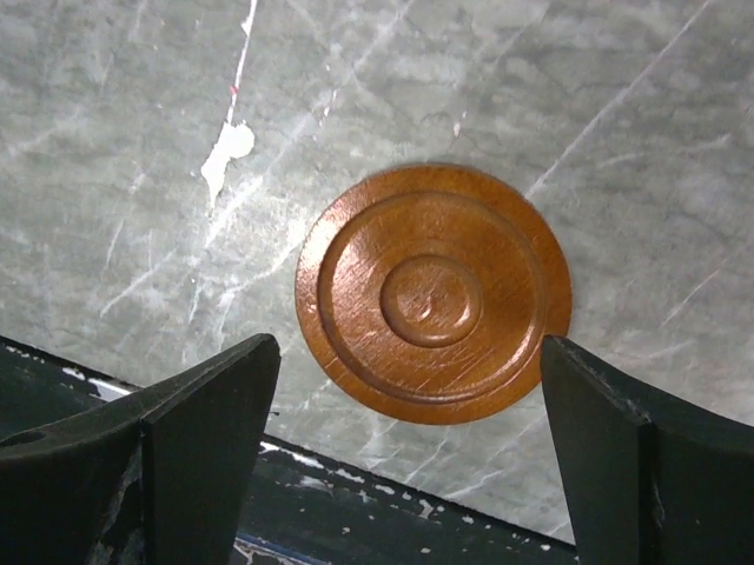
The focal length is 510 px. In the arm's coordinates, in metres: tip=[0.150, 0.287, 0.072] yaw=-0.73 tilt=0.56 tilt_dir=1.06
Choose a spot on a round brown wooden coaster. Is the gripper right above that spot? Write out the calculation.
Round brown wooden coaster: at (434, 279)
Spot straight below the gripper: (434, 281)
Gap right in the picture: about 0.001 m
Gap up in the picture: about 0.001 m
Picture right, in the arm's axes = (cos(yaw), sin(yaw)) = (cos(-0.73), sin(-0.73)) = (0.745, -0.667)
Picture up, in the arm's axes = (-sin(yaw), cos(yaw)) = (0.667, 0.745)
Move = gap right * picture right + gap up * picture up = 0.001 * (0.745, -0.667) + 0.001 * (0.667, 0.745) = (0.001, 0.000) m
Goal = tip + move = (0.150, 0.287) + (0.001, 0.000) = (0.151, 0.287) m
Length of the move = sqrt(0.001^2 + 0.000^2) = 0.001 m
Lined up (within 0.02 m)? 0.001 < 0.02, so yes
